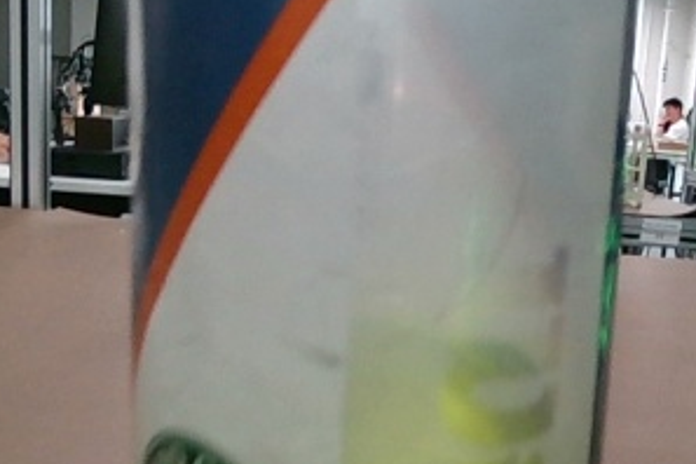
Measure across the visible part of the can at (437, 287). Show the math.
Actual size ~ 6.5 cm
Edge pixels: (132, 287), (612, 287)
Apparent size = 612 - 132 = 480 px
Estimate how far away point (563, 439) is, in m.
0.12
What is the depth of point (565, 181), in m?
0.11
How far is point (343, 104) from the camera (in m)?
0.10
